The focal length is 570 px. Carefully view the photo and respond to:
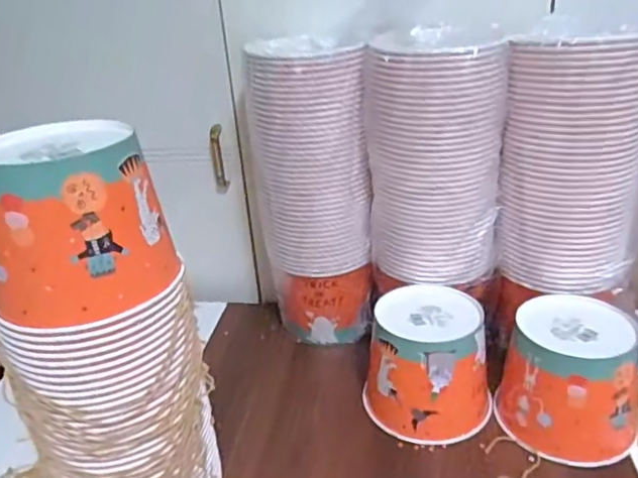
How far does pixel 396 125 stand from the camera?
699 mm

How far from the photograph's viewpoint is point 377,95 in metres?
0.697

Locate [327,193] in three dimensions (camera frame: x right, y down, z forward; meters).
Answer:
(0.012, -0.063, 0.775)

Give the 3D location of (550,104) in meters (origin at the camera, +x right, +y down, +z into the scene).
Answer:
(0.267, -0.155, 0.657)

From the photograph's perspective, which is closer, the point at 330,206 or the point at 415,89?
the point at 415,89

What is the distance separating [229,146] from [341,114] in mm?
276

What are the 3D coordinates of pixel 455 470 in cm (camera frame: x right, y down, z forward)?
(15.5, 26.3, 64.8)

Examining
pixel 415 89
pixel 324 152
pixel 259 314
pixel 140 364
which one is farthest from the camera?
pixel 259 314

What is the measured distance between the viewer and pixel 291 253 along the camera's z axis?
2.660 feet

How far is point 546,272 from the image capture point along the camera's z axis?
710 mm

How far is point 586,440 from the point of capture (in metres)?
0.636

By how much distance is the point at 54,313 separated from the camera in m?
0.459

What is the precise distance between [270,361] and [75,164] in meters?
0.498

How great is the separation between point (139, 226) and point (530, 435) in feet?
1.628

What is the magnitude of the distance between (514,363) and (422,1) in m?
0.487

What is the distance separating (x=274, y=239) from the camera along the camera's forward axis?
81.6 cm

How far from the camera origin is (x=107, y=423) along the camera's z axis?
1.644 feet

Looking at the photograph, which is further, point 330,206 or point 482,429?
point 330,206

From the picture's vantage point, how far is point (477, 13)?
0.776m

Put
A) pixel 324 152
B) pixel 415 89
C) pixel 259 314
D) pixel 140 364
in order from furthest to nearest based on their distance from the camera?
pixel 259 314
pixel 324 152
pixel 415 89
pixel 140 364

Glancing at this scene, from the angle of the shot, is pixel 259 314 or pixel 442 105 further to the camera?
pixel 259 314

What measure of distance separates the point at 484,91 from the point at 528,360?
31.4 centimetres

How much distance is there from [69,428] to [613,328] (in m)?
0.589
